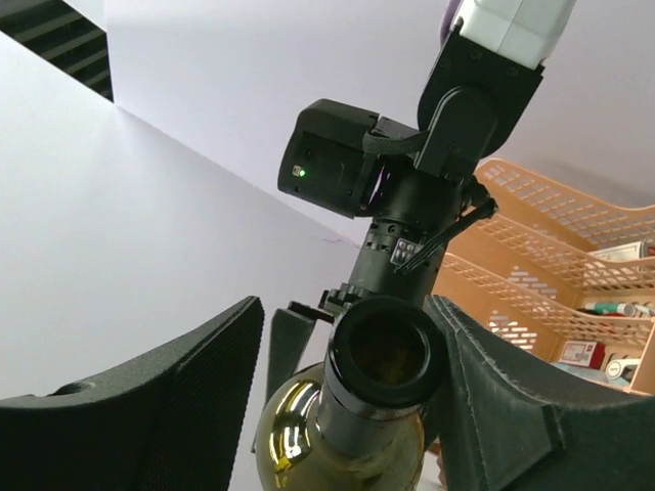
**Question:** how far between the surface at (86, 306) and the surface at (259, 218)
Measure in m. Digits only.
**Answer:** 0.344

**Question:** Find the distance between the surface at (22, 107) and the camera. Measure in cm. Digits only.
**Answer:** 85.7

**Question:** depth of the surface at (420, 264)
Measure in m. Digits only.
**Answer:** 0.280

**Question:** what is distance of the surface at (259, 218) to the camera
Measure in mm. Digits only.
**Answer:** 915

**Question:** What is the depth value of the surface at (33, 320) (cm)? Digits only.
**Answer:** 68.6

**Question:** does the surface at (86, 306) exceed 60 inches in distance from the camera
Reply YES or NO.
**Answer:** NO.

